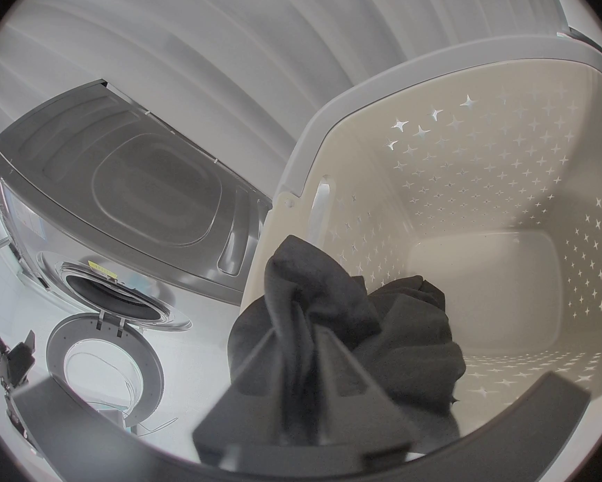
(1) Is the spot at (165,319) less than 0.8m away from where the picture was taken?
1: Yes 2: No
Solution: 1
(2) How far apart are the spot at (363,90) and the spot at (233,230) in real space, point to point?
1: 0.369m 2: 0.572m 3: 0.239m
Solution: 1
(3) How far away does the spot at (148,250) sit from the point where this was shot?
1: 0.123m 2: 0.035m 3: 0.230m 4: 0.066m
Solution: 3
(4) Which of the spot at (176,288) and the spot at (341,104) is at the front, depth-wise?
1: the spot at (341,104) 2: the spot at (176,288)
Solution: 1
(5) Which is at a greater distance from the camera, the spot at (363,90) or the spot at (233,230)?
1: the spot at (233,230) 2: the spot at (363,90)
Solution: 1
